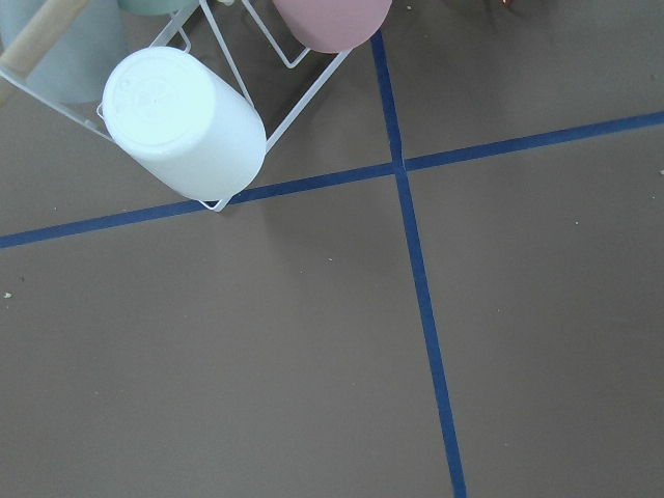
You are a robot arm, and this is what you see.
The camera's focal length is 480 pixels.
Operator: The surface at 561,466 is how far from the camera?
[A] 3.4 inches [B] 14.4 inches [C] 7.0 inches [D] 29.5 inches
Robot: B
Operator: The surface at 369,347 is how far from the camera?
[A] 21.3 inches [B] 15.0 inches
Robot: B
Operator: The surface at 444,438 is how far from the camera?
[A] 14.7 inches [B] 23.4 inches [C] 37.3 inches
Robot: A
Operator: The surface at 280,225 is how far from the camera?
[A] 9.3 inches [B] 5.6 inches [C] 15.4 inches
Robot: C
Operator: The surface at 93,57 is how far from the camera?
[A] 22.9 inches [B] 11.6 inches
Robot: B
